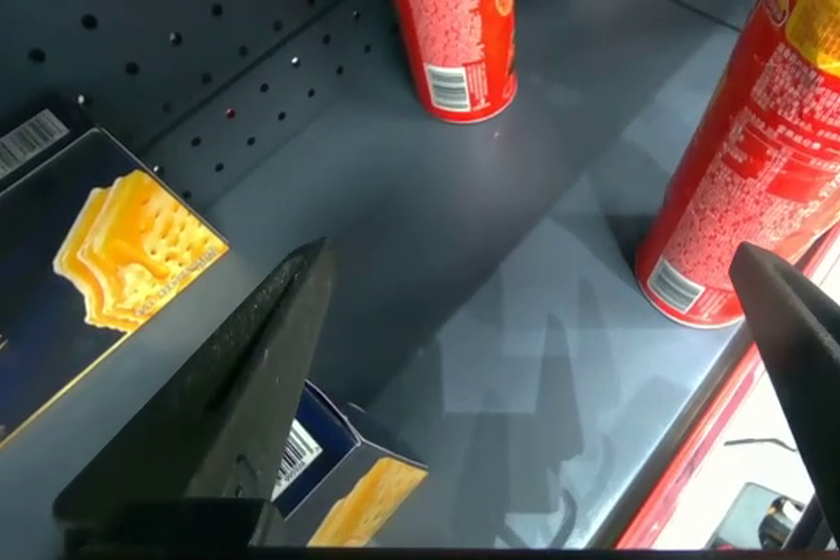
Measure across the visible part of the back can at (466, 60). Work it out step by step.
Physical size: about 6.3 cm
Opposite edges: (408, 62), (515, 60)
Size in the image = sqrt((515 - 408)^2 + (62 - 60)^2) = 107 px
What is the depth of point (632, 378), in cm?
25.6
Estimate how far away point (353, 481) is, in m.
0.187
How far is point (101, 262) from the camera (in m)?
0.248
